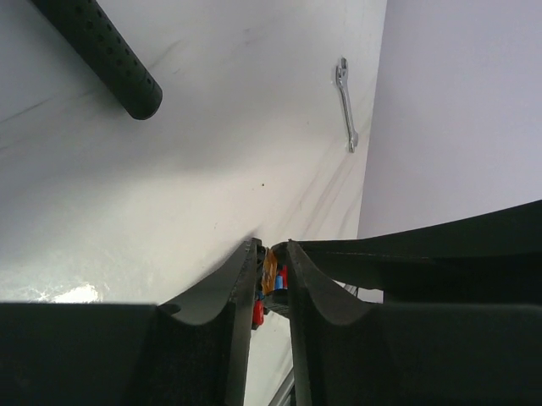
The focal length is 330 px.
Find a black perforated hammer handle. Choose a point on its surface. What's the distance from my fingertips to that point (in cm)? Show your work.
Where the fingertips would meet: pixel (257, 244), depth ≈ 15.0 cm
Black perforated hammer handle: pixel (102, 55), depth ≈ 12.4 cm
Ahead = object depth - fingertip depth = 12.4 - 15.0 = -2.6 cm
Right of the fingertips ≈ -5.8 cm
Down from the fingertips ≈ -7.4 cm
Straight-line distance = √(ahead² + right² + down²) = √((-2.6)² + (-5.8)² + (-7.4)²) = 9.8 cm
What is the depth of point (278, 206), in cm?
32.6
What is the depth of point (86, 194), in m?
0.143
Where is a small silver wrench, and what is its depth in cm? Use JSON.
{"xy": [345, 101], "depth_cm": 46.3}
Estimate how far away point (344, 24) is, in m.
0.412
